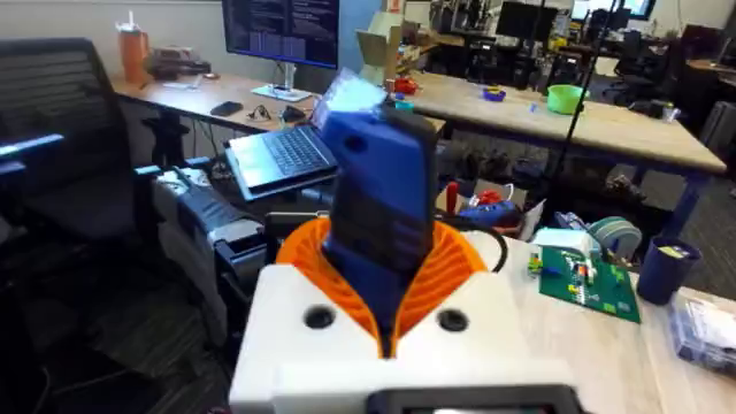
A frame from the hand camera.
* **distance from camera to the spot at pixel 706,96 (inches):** 185.4
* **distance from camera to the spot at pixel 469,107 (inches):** 86.8
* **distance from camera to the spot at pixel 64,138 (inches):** 66.4
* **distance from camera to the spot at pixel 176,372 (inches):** 60.5
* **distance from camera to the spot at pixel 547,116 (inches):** 87.1
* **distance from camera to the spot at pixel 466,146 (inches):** 119.6
